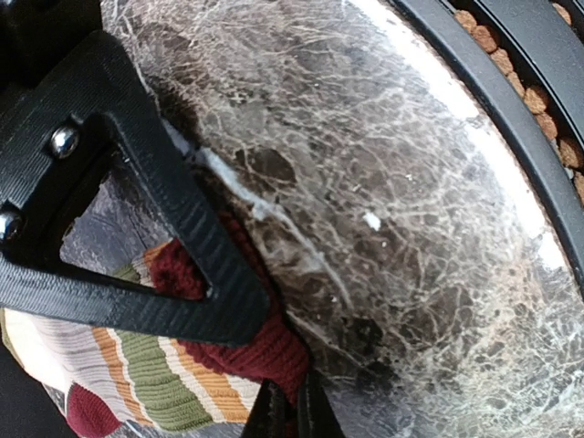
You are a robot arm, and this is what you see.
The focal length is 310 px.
If you measured from the camera, would point (101, 251) or point (268, 378) be closer?
[A] point (101, 251)
[B] point (268, 378)
Answer:
B
How far does the camera sit from point (430, 175)?
[A] 10.8 cm
[B] 7.3 cm
Answer:
B
Identify whichever of point (150, 52) and point (533, 221) lies farther from the camera.
[A] point (150, 52)
[B] point (533, 221)
Answer:
A
I want to know how far point (469, 414) is from point (430, 175).
[A] 7.9 cm
[B] 15.6 cm
Answer:
A
Work out how far point (101, 251) is from point (533, 221).
[A] 22.8 cm
[B] 15.9 cm
Answer:
B
